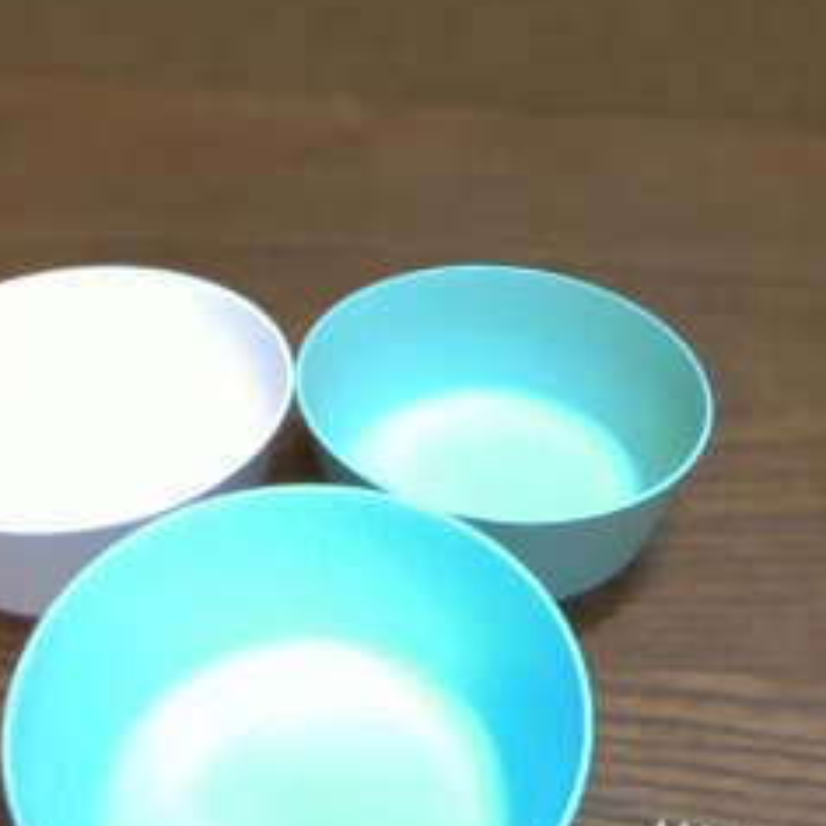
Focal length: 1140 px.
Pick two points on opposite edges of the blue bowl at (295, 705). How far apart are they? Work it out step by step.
Actual size ≈ 11.9 cm
Edge pixels: (15, 680), (586, 680)
Size in the image = 586 - 15 = 571 px
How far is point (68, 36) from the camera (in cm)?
61.9
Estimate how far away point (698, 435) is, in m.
0.322
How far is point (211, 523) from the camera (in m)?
0.275
